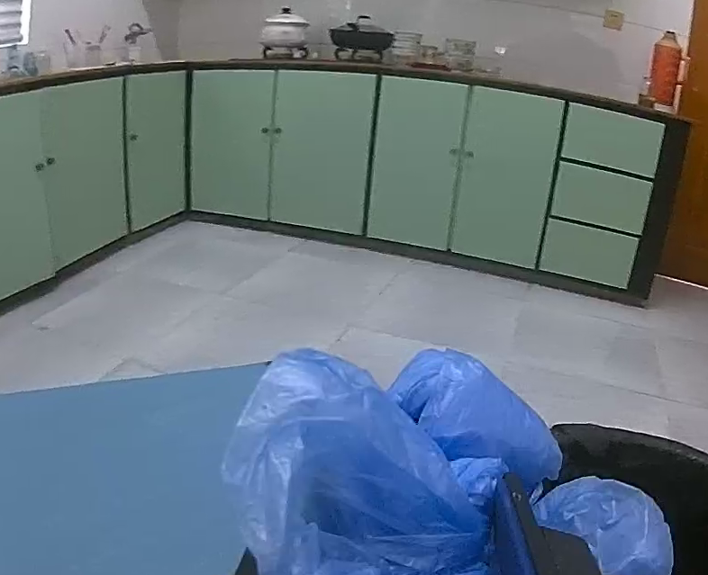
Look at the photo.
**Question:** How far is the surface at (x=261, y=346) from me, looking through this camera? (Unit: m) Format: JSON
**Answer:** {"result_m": 1.55}

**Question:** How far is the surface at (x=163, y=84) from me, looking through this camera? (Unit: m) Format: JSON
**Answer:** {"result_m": 2.19}

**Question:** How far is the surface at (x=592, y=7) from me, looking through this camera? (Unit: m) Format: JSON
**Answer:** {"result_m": 2.04}

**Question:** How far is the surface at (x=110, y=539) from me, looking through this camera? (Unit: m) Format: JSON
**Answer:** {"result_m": 0.31}

